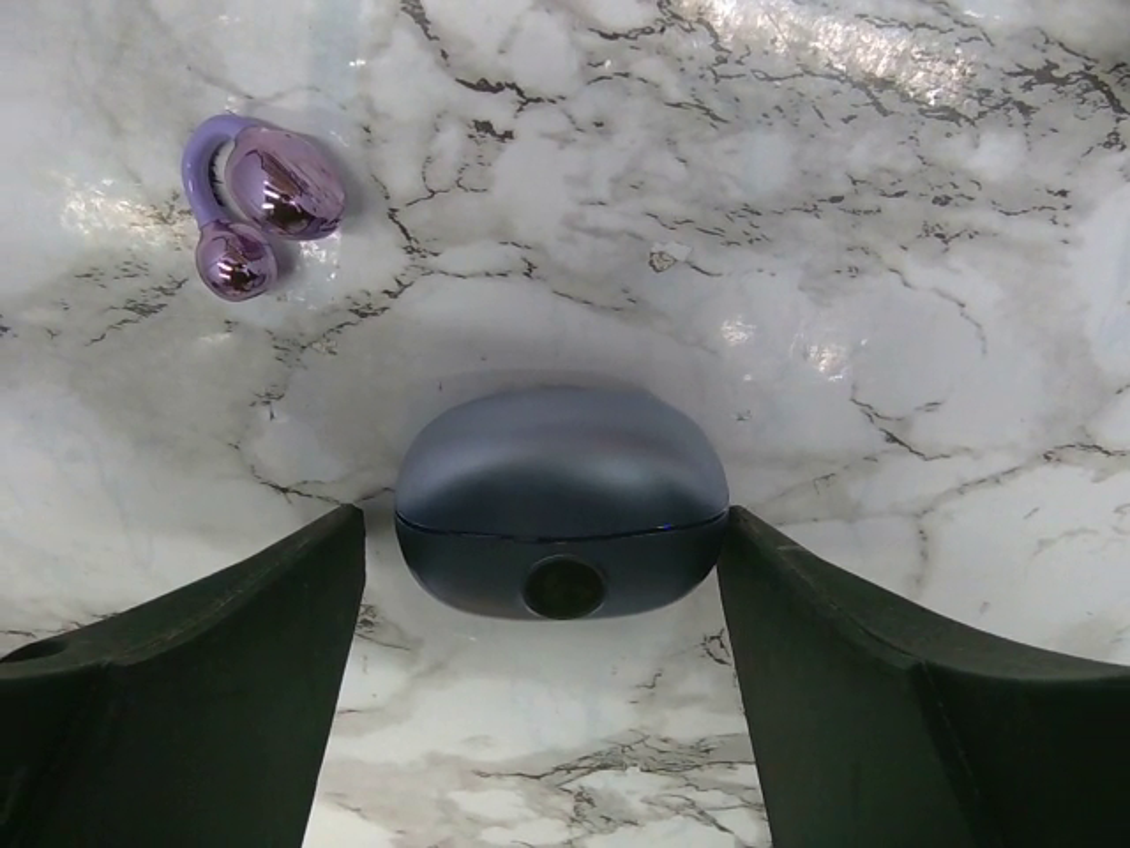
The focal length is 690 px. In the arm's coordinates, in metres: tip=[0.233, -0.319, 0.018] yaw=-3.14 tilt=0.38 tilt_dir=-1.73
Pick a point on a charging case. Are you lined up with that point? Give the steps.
Charging case: pixel (551, 502)
Where the gripper would land: (540, 519)
Gap right in the image: about 0.002 m
Gap up in the image: about 0.021 m
Image right, in the arm's axes = (cos(yaw), sin(yaw)) = (cos(-3.14), sin(-3.14)) = (-1.000, -0.002)
Image up, in the arm's axes = (-sin(yaw), cos(yaw)) = (0.002, -1.000)
Move = gap right * image right + gap up * image up = 0.002 * (-1.000, -0.002) + 0.021 * (0.002, -1.000) = (-0.002, -0.021) m
Target = tip + move = (0.233, -0.319) + (-0.002, -0.021) = (0.231, -0.340) m
Distance to move = sqrt((-0.002)^2 + (-0.021)^2) = 0.021 m
Lined up (within 0.02 m)? 0.021 >= 0.02, so no
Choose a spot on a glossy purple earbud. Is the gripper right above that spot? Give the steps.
Glossy purple earbud: pixel (279, 181)
Where the gripper would land: (540, 519)
Gap right in the image: about -0.038 m
Gap up in the image: about 0.072 m
Image right, in the arm's axes = (cos(yaw), sin(yaw)) = (cos(-3.14), sin(-3.14)) = (-1.000, -0.002)
Image up, in the arm's axes = (-sin(yaw), cos(yaw)) = (0.002, -1.000)
Move = gap right * image right + gap up * image up = -0.038 * (-1.000, -0.002) + 0.072 * (0.002, -1.000) = (0.038, -0.072) m
Target = tip + move = (0.233, -0.319) + (0.038, -0.072) = (0.271, -0.391) m
Distance to move = sqrt(0.038^2 + (-0.072)^2) = 0.081 m
Lined up (within 0.02 m)? 0.081 >= 0.02, so no
